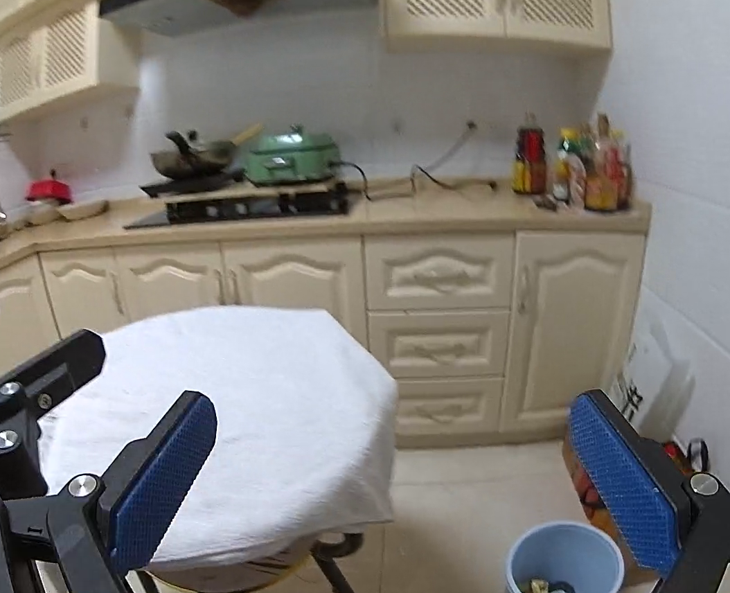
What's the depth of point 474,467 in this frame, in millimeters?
1244
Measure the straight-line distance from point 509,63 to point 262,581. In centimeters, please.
165.6
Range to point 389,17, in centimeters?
105.2
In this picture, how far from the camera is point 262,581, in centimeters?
47.9
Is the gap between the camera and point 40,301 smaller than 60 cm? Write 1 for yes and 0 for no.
0
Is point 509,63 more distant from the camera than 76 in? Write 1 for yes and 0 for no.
0
